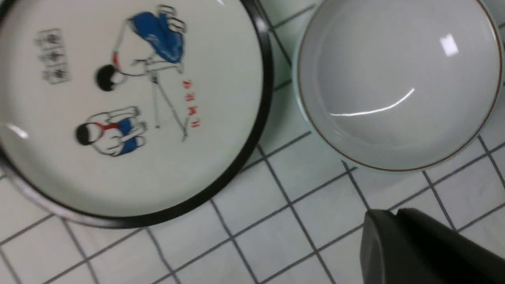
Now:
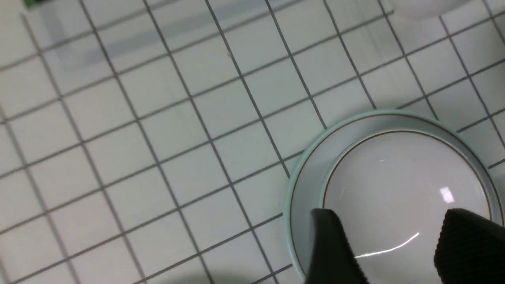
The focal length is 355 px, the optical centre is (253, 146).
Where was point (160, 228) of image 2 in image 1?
out of view
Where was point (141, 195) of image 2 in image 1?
out of view
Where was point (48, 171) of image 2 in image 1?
out of view
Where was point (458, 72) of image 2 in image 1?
out of view
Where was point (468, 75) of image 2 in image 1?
out of view
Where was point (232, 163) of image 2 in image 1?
out of view
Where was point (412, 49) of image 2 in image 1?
out of view
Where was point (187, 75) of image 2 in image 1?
out of view
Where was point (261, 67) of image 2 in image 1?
out of view
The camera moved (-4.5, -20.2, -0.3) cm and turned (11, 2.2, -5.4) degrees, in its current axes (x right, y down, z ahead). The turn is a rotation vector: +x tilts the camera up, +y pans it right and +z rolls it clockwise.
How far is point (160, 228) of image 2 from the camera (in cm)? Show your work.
Same point in image 1: out of view, so can't triangulate
Depth by eye ~ 27.5 cm
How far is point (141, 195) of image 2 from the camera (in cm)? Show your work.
Same point in image 1: out of view, so can't triangulate
Depth by eye ~ 27.5 cm
